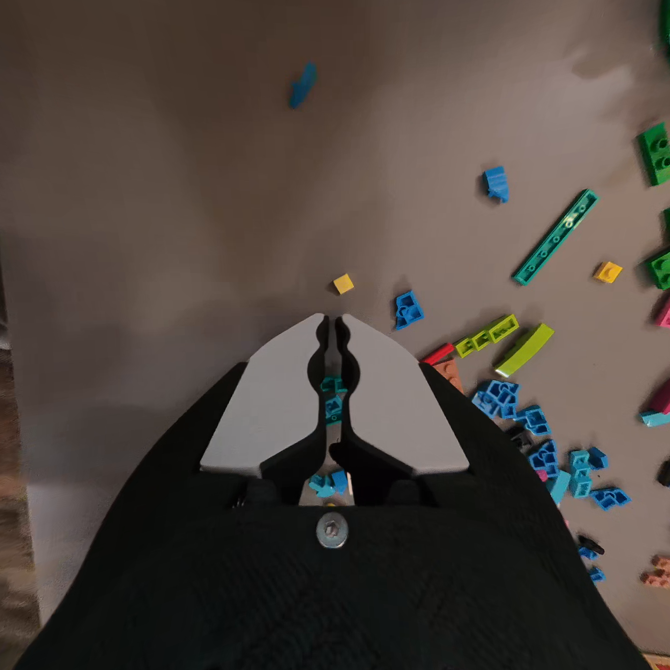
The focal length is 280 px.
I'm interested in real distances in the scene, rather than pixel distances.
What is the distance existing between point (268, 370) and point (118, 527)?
0.050 m

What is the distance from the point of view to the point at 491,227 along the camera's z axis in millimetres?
136

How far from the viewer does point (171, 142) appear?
128mm

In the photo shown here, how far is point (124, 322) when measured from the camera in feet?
0.499

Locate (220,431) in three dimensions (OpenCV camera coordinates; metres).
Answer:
(-0.030, 0.025, 0.072)

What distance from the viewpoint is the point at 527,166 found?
0.128 m

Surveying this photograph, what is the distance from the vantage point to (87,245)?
141mm

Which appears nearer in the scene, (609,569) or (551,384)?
(551,384)

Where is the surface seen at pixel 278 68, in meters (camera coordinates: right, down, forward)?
(-0.024, -0.114, 0.120)

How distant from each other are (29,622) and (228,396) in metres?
2.189

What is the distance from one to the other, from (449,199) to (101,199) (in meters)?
0.167

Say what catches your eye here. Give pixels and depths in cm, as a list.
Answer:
- long teal plate (555, 237): 13.3 cm
- small yellow tile (343, 283): 14.0 cm

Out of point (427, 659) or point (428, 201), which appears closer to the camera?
point (427, 659)

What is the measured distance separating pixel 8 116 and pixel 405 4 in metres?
0.179

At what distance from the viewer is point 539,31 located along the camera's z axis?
11.5cm

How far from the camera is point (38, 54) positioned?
120 millimetres

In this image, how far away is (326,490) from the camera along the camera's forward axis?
170 mm

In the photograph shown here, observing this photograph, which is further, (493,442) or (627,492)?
(627,492)
